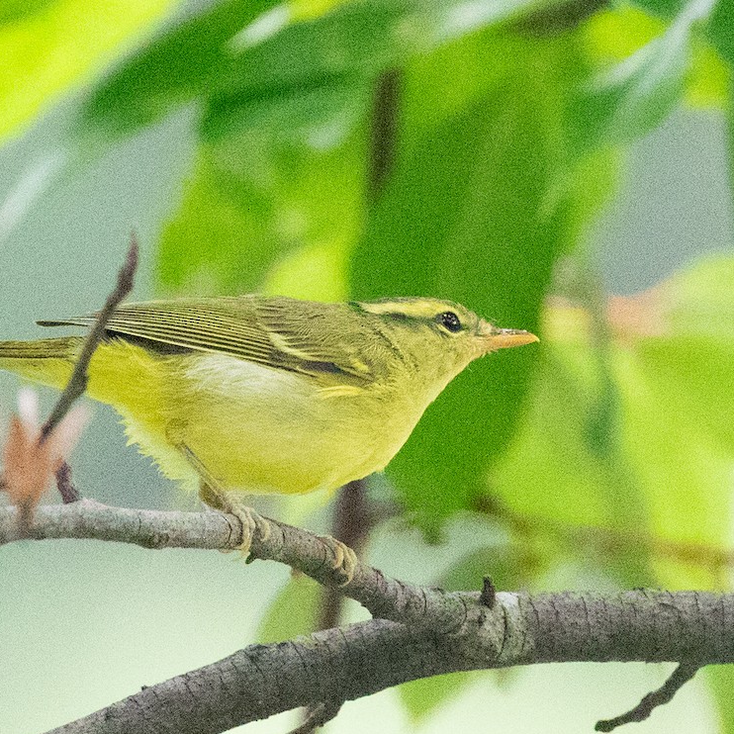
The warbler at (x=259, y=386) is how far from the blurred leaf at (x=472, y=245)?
They're about 4.7 centimetres apart.

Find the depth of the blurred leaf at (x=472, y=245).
The camera is 33.6 centimetres from the blurred leaf at (x=472, y=245).

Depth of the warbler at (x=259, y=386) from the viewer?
Roughly 33.3 centimetres.

